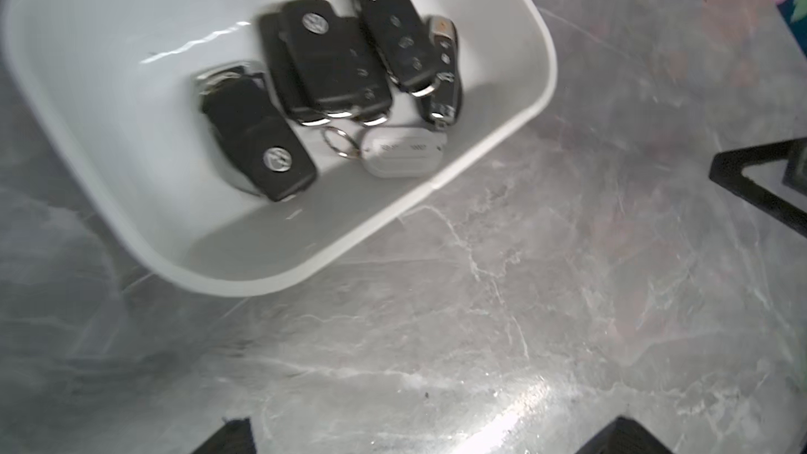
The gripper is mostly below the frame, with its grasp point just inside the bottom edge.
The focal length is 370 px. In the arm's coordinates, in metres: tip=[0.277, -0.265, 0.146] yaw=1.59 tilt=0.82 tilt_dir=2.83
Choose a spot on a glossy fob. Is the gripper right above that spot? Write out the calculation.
Glossy fob: at (340, 70)
Spot straight below the gripper: (364, 389)
Error right in the image ≈ -0.030 m
Error up in the image ≈ 0.166 m
Image right, in the arm's axes = (cos(yaw), sin(yaw)) = (cos(1.59), sin(1.59)) = (-0.019, 1.000)
Image up, in the arm's axes = (-sin(yaw), cos(yaw)) = (-1.000, -0.019)
Move = error right * image right + error up * image up = -0.030 * (-0.019, 1.000) + 0.166 * (-1.000, -0.019) = (-0.165, -0.033) m
New position = tip + move = (0.277, -0.265) + (-0.165, -0.033) = (0.112, -0.298) m
Length of the move = sqrt((-0.165)^2 + (-0.033)^2) = 0.168 m
Lined up (within 0.02 m)? 0.168 >= 0.02, so no
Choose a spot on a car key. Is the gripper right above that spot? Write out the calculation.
Car key: at (387, 13)
Spot straight below the gripper: (364, 389)
Error right in the image ≈ -0.004 m
Error up in the image ≈ 0.210 m
Image right, in the arm's axes = (cos(yaw), sin(yaw)) = (cos(1.59), sin(1.59)) = (-0.019, 1.000)
Image up, in the arm's axes = (-sin(yaw), cos(yaw)) = (-1.000, -0.019)
Move = error right * image right + error up * image up = -0.004 * (-0.019, 1.000) + 0.210 * (-1.000, -0.019) = (-0.210, -0.008) m
New position = tip + move = (0.277, -0.265) + (-0.210, -0.008) = (0.067, -0.273) m
Length of the move = sqrt((-0.210)^2 + (-0.008)^2) = 0.210 m
Lined up (within 0.02 m)? 0.210 >= 0.02, so no
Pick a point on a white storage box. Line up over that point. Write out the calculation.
White storage box: at (136, 6)
Spot straight below the gripper: (364, 389)
Error right in the image ≈ -0.128 m
Error up in the image ≈ 0.172 m
Image right, in the arm's axes = (cos(yaw), sin(yaw)) = (cos(1.59), sin(1.59)) = (-0.019, 1.000)
Image up, in the arm's axes = (-sin(yaw), cos(yaw)) = (-1.000, -0.019)
Move = error right * image right + error up * image up = -0.128 * (-0.019, 1.000) + 0.172 * (-1.000, -0.019) = (-0.170, -0.131) m
New position = tip + move = (0.277, -0.265) + (-0.170, -0.131) = (0.107, -0.396) m
Length of the move = sqrt((-0.170)^2 + (-0.131)^2) = 0.215 m
Lined up to begin with (within 0.02 m)? 0.215 >= 0.02, so no
